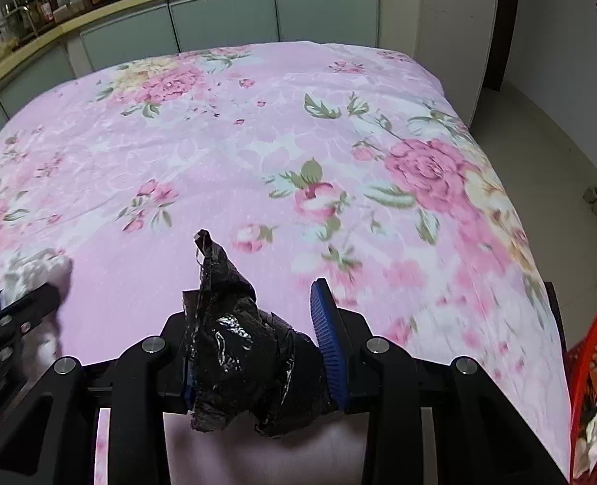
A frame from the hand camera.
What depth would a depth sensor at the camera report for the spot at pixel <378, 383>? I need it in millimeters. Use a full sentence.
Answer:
The image puts the spot at pixel <378, 383> at a depth of 71 millimeters.
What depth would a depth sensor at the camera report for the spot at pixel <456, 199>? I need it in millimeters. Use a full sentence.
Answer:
The image puts the spot at pixel <456, 199> at a depth of 179 millimeters.
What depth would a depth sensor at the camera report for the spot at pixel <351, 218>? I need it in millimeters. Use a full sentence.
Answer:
The image puts the spot at pixel <351, 218> at a depth of 175 millimeters.
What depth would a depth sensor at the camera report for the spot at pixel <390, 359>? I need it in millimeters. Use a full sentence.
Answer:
The image puts the spot at pixel <390, 359> at a depth of 74 millimeters.
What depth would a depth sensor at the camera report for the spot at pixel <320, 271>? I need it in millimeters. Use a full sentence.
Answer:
The image puts the spot at pixel <320, 271> at a depth of 157 millimeters.
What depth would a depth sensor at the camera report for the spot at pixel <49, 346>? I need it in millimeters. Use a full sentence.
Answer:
The image puts the spot at pixel <49, 346> at a depth of 127 millimeters.
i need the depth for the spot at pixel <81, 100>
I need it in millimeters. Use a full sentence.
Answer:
The estimated depth of the spot at pixel <81, 100> from the camera is 295 millimeters.
